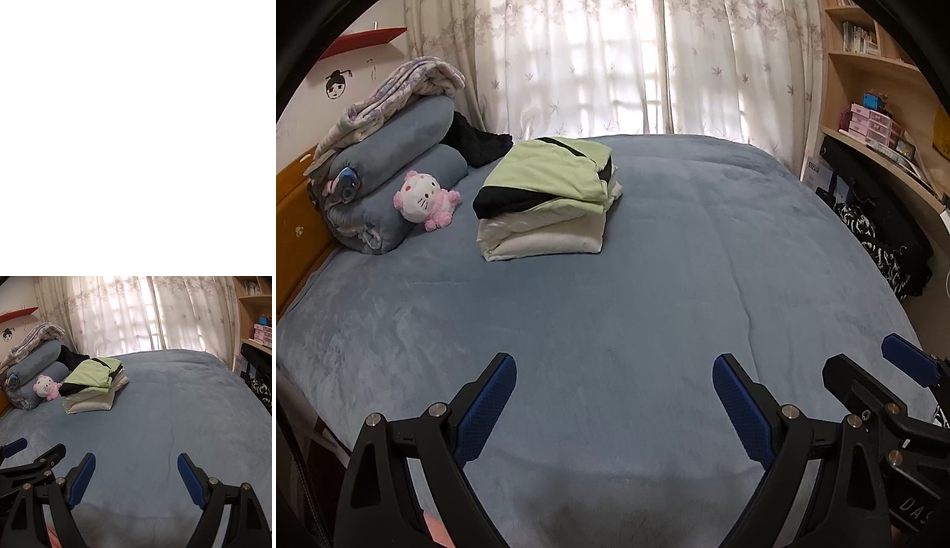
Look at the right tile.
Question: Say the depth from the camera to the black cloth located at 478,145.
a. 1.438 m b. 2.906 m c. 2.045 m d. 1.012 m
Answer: d

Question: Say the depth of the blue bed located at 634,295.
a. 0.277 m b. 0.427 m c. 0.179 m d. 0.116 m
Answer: b

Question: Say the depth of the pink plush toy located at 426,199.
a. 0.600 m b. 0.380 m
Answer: a

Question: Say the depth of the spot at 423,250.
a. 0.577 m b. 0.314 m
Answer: a

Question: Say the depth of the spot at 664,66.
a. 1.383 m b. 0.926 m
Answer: b

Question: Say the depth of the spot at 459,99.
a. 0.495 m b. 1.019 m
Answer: b

